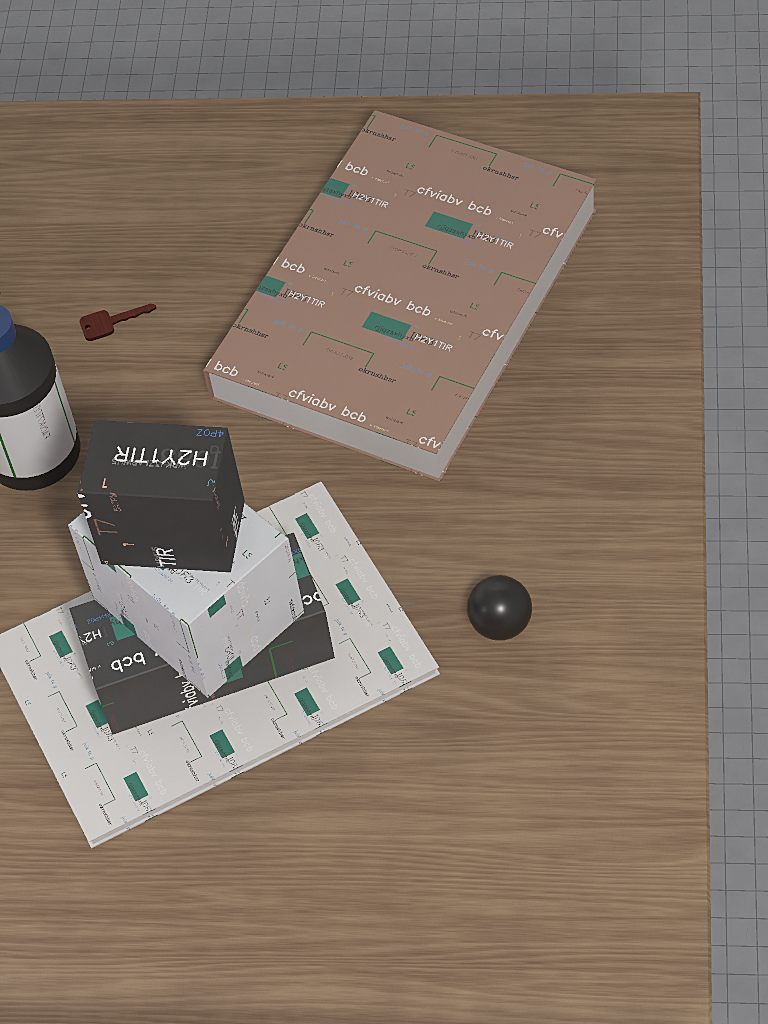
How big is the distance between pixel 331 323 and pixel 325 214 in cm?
9.5

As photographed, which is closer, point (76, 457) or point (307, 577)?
point (307, 577)

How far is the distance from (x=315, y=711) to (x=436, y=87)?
1.636 meters

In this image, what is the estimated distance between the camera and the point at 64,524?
1.554 m

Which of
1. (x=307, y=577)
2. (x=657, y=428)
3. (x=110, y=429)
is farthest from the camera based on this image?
(x=657, y=428)

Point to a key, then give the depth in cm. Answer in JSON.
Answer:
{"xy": [106, 322], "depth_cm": 164.1}

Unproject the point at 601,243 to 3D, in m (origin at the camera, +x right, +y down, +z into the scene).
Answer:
(0.148, -0.183, 1.647)

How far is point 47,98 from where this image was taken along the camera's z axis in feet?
9.839

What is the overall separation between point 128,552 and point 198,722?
0.155m

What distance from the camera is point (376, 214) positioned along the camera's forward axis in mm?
1637

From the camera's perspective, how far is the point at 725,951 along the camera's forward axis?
2.292 meters

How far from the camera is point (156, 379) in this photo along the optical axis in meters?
1.614

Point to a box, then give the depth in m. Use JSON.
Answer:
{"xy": [162, 495], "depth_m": 1.292}

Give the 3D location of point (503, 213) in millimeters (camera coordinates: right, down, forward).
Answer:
(81, -201, 1628)

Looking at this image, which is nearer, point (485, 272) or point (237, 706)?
point (237, 706)

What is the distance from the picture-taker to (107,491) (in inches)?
51.03

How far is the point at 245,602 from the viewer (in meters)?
1.364

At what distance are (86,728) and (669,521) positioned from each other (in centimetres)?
38.5

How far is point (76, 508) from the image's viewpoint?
5.120 feet
